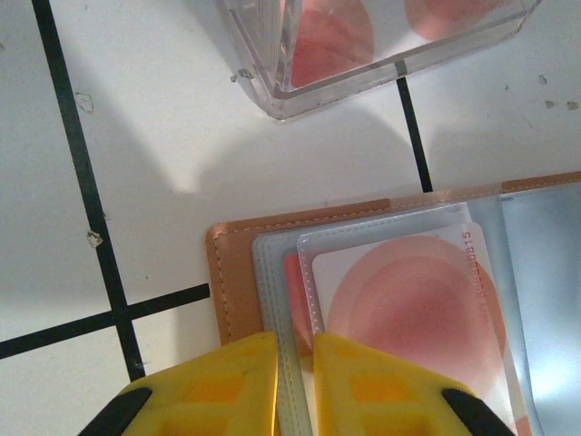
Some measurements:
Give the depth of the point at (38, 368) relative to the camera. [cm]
Somewhere near 8.7 cm.

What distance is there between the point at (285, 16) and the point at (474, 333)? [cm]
Estimated: 9.8 cm.

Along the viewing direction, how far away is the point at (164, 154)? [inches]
Depth: 3.8 in.

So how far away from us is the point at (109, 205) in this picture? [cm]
Depth: 9.3 cm.

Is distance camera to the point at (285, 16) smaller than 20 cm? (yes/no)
yes

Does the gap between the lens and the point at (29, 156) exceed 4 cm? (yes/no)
yes

